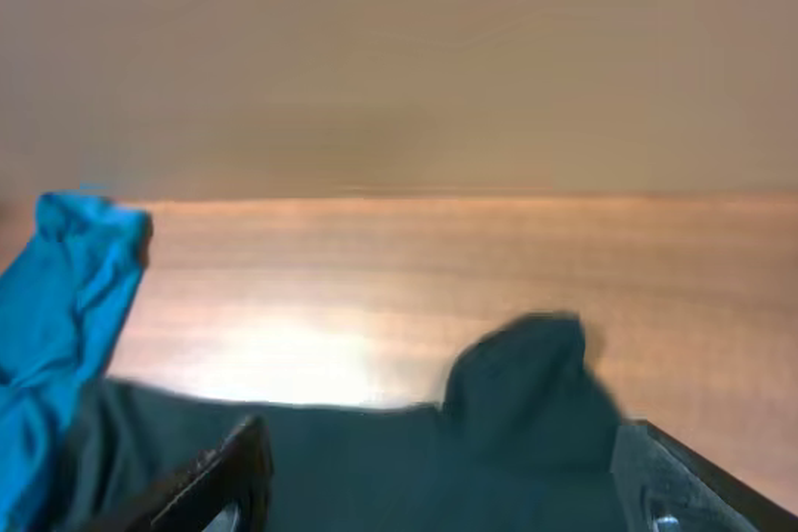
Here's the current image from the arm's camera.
the black cloth located at (519, 421) left-right offset from the fingertips: right: 1.9 inches
the black cloth located at (519, 421) ahead of fingertips along the tool axis: 8.2 inches
